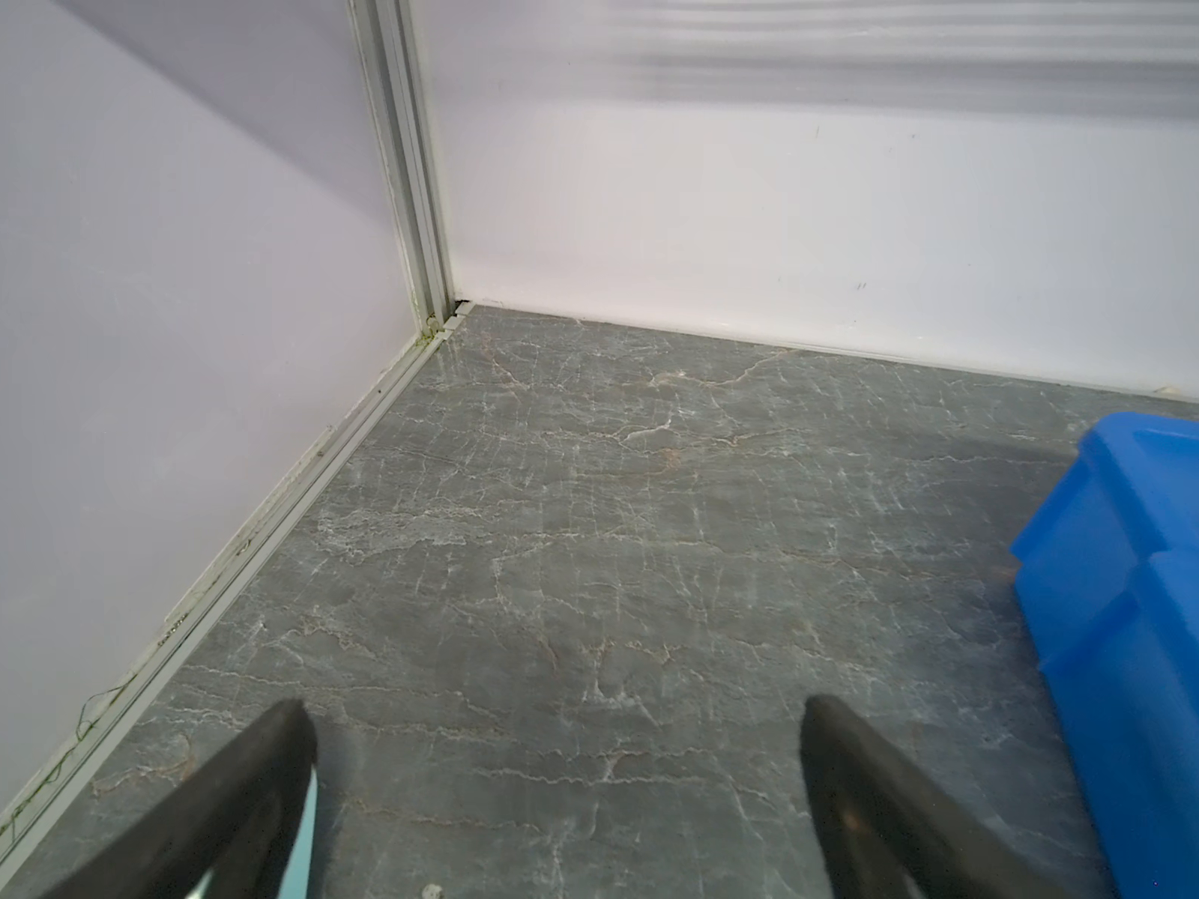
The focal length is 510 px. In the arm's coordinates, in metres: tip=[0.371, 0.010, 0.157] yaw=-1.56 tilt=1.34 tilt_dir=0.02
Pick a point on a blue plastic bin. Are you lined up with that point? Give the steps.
Blue plastic bin: pixel (1137, 545)
Spot straight below the gripper: below the picture
Offset right in the picture ≈ 0.214 m
Offset up in the picture ≈ 0.076 m
Picture right, in the arm's axes = (cos(yaw), sin(yaw)) = (cos(-1.56), sin(-1.56)) = (0.011, -1.000)
Picture up, in the arm's axes = (-sin(yaw), cos(yaw)) = (1.000, 0.011)
Move = offset right × picture right + offset up × picture up = 0.214 × (0.011, -1.000) + 0.076 × (1.000, 0.011) = (0.078, -0.213) m
New position = tip + move = (0.371, 0.010) + (0.078, -0.213) = (0.449, -0.203) m
Length of the move = √(0.078² + (-0.213)²) = 0.227 m
Lined up (within 0.02 m)? 0.227 ≥ 0.02, so no
